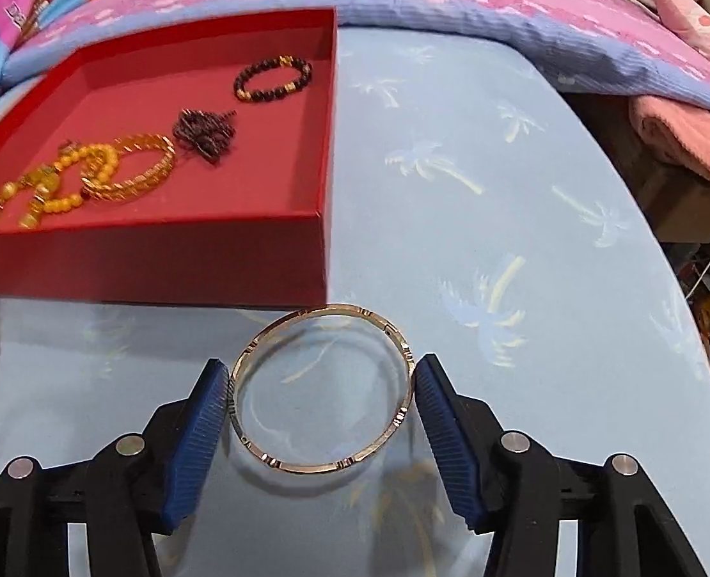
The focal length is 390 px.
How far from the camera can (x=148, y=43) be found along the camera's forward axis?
25.2cm

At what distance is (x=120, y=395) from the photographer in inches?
5.05

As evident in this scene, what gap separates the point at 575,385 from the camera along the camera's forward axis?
0.134m

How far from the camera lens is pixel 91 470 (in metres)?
0.061

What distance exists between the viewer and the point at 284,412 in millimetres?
129

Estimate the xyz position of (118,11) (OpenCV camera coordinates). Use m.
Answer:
(-0.306, -0.366, 0.358)

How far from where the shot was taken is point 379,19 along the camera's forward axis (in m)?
0.329

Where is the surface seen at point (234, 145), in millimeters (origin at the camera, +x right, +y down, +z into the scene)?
(-70, -83, 214)

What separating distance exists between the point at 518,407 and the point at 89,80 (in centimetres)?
40.4

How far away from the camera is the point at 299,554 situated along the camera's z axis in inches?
4.00

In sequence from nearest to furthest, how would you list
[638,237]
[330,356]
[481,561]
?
[481,561], [330,356], [638,237]

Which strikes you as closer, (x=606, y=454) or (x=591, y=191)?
(x=606, y=454)

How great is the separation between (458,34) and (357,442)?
15.46 inches

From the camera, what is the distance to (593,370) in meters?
0.138

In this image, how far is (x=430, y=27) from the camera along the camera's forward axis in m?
0.334

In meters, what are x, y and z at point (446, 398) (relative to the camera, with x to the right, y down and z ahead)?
(0.024, 0.028, 0.097)

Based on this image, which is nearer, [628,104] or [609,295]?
[609,295]

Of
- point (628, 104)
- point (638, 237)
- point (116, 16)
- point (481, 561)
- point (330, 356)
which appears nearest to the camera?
point (481, 561)

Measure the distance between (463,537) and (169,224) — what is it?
134mm

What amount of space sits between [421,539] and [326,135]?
140 millimetres

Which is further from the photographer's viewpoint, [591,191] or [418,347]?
[591,191]
